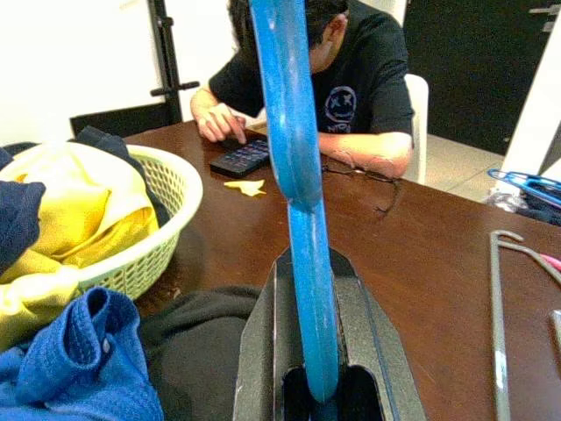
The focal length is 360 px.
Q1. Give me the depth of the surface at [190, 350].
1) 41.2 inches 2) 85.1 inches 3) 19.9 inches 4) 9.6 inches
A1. 4

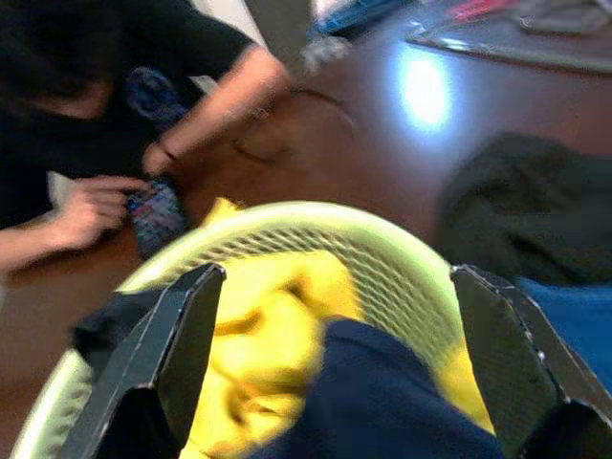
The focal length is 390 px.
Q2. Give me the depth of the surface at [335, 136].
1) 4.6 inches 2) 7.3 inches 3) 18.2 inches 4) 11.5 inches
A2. 3

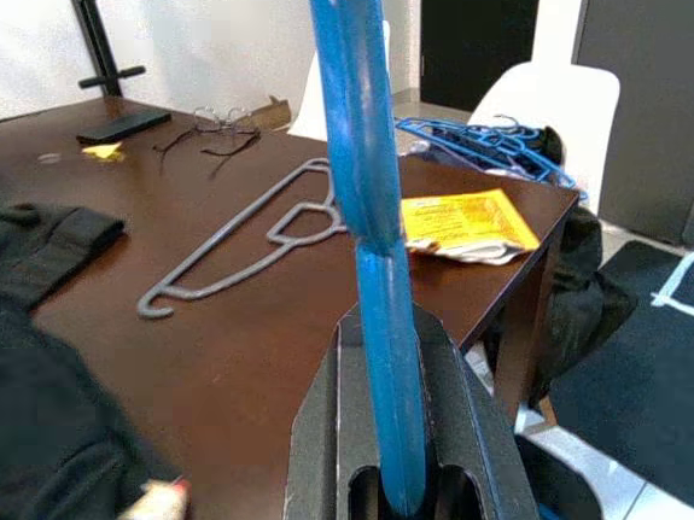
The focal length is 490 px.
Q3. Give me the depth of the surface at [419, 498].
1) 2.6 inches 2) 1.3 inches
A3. 1

